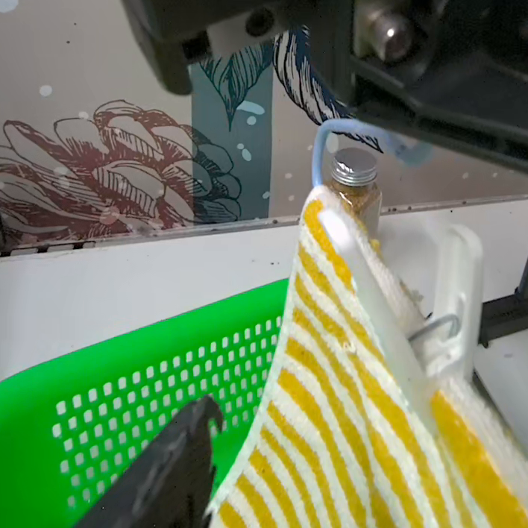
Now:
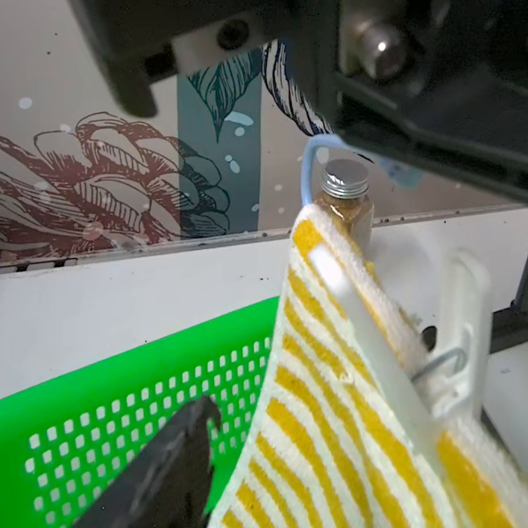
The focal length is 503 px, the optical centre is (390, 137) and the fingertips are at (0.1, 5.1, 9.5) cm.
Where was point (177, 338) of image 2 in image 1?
[194, 315]
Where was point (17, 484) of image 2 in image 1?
[44, 448]
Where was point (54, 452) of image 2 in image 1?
[79, 419]
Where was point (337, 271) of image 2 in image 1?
[342, 228]
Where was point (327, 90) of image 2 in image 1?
[342, 71]
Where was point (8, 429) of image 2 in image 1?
[35, 397]
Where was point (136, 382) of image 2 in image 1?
[155, 356]
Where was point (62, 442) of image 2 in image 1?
[86, 409]
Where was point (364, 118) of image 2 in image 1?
[374, 96]
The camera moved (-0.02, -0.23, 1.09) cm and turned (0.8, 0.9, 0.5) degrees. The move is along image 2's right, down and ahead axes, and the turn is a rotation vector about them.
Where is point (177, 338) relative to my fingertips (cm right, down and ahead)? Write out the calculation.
Same point in image 1: (194, 315)
Lens distortion: small, but non-square pixels can throw off triangulation
Depth ~ 29.3 cm
Right of the camera ~ -12.4 cm
Down from the camera ~ 11.0 cm
From the fingertips = (right, down, depth) - fingertips = (-12.4, 11.0, 29.3) - (0.1, 5.1, 9.5) = (-12.5, 5.9, 19.8) cm
Between the fingers? no
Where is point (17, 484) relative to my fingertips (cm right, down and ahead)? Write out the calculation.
Same point in image 1: (44, 448)
Lens distortion: small, but non-square pixels can throw off triangulation
Depth ~ 25.0 cm
Right of the camera ~ -18.6 cm
Down from the camera ~ 16.1 cm
From the fingertips = (right, down, depth) - fingertips = (-18.6, 16.1, 25.0) - (0.1, 5.1, 9.5) = (-18.7, 11.0, 15.5) cm
Between the fingers? no
